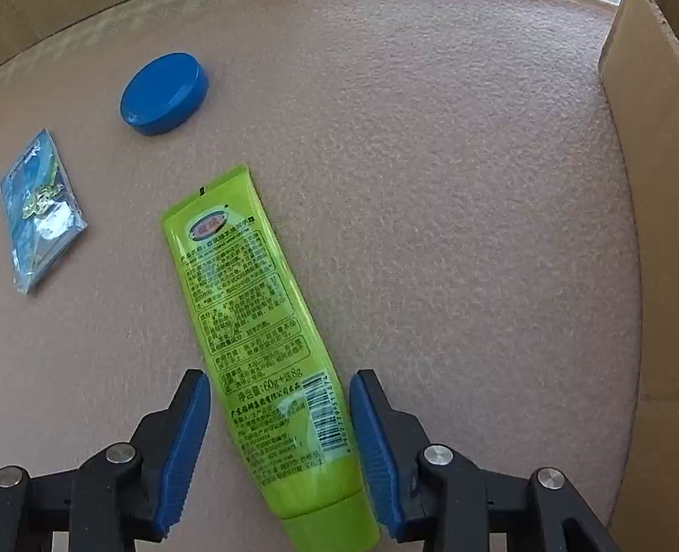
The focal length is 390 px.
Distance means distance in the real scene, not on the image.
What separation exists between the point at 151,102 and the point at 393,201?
0.130 meters

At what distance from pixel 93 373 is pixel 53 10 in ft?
1.089

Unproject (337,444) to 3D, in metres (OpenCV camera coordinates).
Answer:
(0.001, 0.051, 0.112)

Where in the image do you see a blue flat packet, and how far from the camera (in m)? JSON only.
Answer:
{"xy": [41, 214], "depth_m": 0.170}

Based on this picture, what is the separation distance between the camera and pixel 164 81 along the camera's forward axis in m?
0.169

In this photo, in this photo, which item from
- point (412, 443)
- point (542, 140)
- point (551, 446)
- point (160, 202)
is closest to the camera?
point (412, 443)

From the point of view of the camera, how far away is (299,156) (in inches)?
6.12

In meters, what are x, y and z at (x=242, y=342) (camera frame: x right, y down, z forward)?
(-0.033, 0.023, 0.129)

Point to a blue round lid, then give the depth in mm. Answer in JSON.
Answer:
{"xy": [164, 94], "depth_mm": 166}

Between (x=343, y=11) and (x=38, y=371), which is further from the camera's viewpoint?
(x=343, y=11)

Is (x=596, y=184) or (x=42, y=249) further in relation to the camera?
(x=42, y=249)

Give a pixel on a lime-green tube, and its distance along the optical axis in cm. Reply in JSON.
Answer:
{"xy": [261, 340], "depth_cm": 12.8}

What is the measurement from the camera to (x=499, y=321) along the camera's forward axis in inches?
4.99

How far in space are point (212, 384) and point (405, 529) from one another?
0.309ft

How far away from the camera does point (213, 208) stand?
149mm

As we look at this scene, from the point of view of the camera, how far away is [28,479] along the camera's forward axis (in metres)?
0.055

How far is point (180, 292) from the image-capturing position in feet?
0.490

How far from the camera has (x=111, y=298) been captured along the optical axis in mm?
155

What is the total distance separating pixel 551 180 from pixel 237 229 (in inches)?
4.93

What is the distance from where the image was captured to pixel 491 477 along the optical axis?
0.077 m

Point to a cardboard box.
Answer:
(655, 195)
